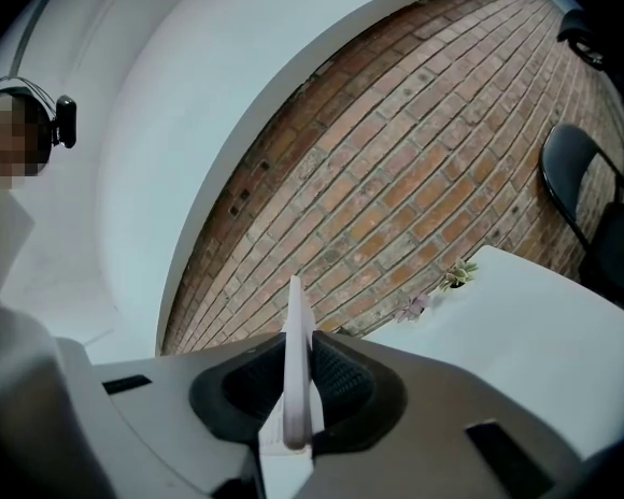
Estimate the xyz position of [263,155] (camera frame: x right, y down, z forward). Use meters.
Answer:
(-0.160, -0.314, 0.485)

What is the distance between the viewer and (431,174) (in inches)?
14.41

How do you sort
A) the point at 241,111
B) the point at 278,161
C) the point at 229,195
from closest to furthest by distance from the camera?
the point at 241,111
the point at 278,161
the point at 229,195

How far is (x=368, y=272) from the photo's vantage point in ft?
1.56

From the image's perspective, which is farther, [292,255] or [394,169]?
[292,255]

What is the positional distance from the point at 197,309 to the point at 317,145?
1015 mm

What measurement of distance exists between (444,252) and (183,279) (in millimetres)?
1188

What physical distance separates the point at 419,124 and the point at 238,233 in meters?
0.69

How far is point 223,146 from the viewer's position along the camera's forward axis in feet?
1.19

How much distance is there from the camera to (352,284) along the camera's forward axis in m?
0.50

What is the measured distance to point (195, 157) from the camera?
387 mm

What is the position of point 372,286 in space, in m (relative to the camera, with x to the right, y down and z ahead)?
(0.188, 0.114, 0.481)

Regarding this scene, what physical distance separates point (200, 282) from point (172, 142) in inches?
25.32

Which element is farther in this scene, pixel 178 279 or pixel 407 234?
pixel 178 279

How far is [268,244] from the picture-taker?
554mm

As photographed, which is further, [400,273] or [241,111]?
[400,273]

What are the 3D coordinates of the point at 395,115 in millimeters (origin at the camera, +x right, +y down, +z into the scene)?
(236, -373, 354)

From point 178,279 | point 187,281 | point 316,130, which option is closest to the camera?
point 316,130

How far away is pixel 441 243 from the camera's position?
397 millimetres

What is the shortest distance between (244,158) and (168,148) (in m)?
0.30

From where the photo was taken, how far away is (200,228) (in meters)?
0.56

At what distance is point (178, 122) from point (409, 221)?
818 mm

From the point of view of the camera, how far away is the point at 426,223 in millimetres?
399
